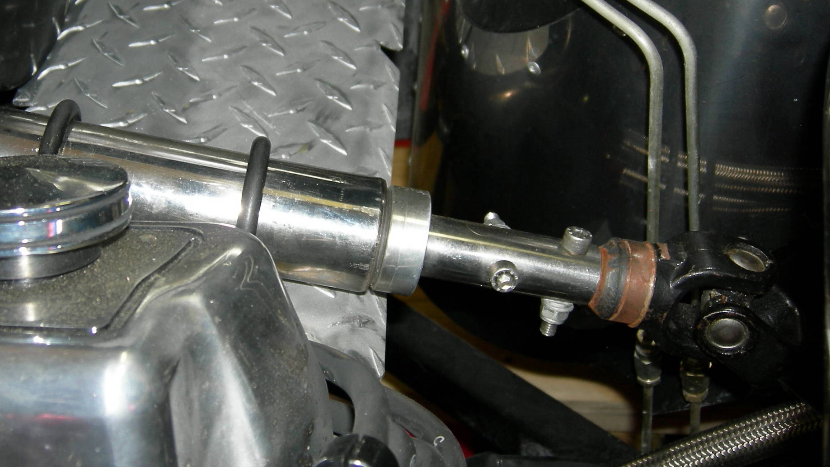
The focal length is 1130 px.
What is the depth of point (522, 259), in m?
0.408
